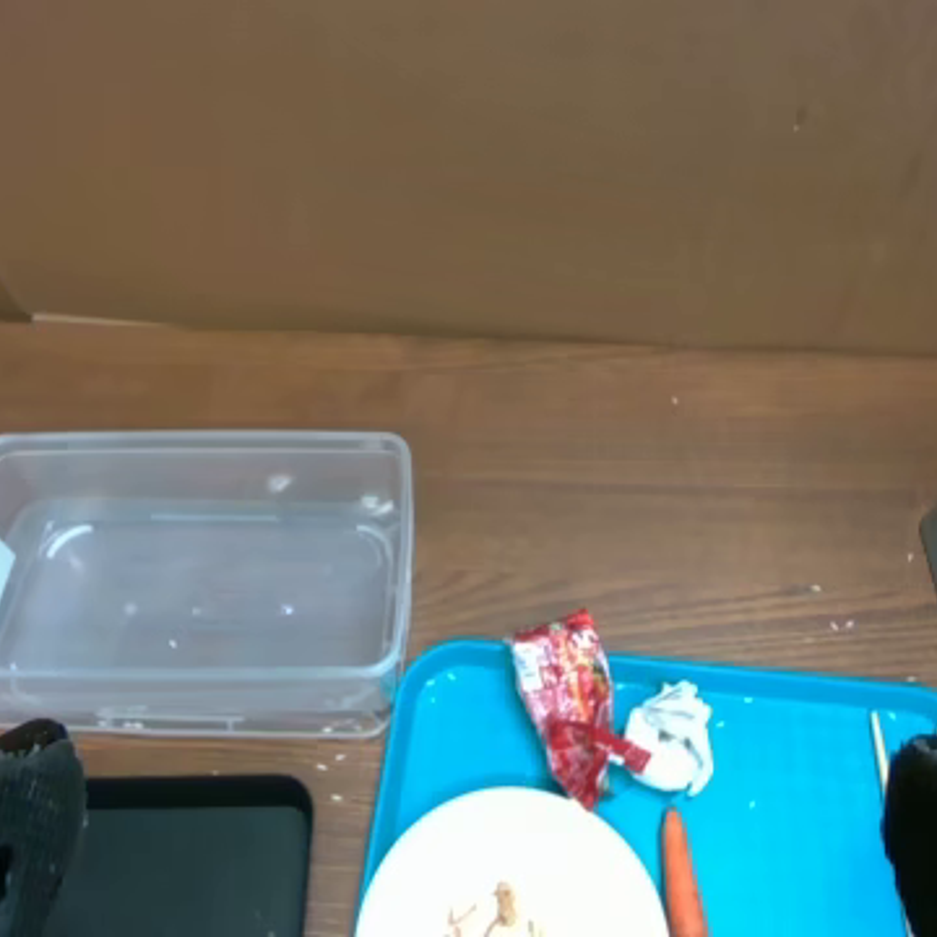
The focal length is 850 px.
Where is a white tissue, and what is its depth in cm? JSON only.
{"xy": [667, 727], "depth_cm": 55.8}
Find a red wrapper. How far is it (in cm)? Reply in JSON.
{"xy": [563, 667], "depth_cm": 59.1}
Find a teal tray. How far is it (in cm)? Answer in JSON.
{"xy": [787, 810], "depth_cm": 56.0}
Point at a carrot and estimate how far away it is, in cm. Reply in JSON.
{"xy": [678, 875], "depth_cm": 52.6}
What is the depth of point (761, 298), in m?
0.760
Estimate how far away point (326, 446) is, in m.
0.616
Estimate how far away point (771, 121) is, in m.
0.620
